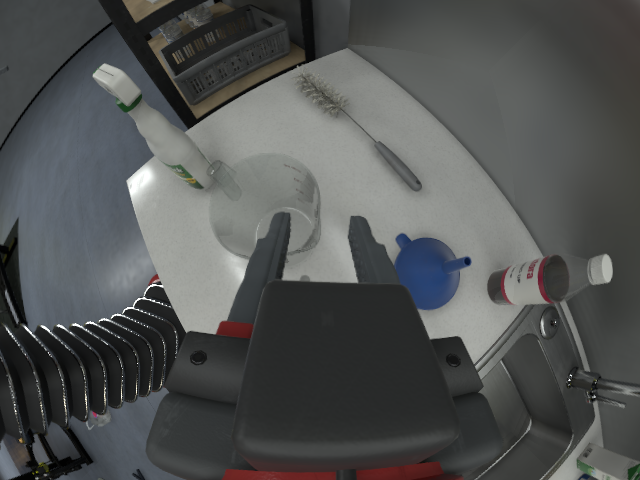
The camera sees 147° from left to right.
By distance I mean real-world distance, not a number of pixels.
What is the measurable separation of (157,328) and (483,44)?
1.218 m

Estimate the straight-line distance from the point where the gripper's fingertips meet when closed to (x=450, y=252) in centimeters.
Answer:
27.4

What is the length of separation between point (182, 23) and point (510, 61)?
1406 millimetres

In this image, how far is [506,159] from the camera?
342 millimetres

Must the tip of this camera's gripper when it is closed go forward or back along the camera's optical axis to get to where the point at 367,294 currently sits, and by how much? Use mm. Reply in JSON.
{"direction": "back", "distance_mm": 121}

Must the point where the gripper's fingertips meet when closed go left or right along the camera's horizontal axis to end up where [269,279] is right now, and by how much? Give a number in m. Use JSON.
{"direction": "left", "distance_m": 0.021}

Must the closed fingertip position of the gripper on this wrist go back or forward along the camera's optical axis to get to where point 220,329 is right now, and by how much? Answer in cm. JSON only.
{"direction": "back", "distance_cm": 9.7}

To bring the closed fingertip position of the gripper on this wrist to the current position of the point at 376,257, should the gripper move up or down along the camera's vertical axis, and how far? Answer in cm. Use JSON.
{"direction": "down", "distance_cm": 1.9}

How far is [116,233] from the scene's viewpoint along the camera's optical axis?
1382 mm

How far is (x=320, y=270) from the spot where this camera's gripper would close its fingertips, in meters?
0.214

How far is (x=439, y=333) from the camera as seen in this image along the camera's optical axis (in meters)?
0.345

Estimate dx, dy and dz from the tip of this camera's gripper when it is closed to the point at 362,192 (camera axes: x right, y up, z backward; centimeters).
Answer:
(7.0, 6.8, -23.4)

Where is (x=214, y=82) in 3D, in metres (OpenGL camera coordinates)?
(-0.307, 0.459, -0.583)

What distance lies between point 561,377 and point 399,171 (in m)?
0.571

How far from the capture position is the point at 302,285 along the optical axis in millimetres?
49

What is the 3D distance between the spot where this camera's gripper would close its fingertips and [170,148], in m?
0.272

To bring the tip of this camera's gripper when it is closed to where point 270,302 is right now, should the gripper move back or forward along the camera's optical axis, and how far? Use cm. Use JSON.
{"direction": "back", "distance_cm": 12.4}

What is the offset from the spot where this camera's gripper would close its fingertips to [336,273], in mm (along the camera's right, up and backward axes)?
(25, -60, -205)

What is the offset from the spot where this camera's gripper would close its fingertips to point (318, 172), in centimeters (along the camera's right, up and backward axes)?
(-0.2, 10.4, -24.5)

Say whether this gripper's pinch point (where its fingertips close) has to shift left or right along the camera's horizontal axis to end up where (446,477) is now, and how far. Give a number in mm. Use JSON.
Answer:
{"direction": "right", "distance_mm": 23}
